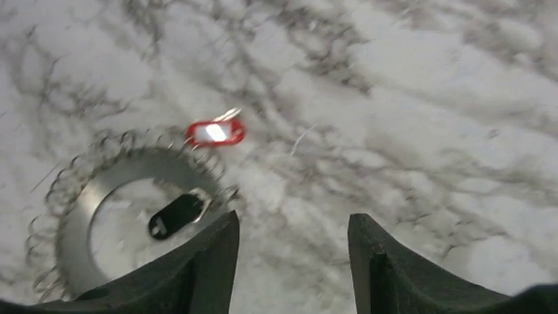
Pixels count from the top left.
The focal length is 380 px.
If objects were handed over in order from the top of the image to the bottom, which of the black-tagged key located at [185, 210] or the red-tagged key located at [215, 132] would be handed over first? the red-tagged key
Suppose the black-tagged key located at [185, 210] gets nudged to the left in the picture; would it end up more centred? no
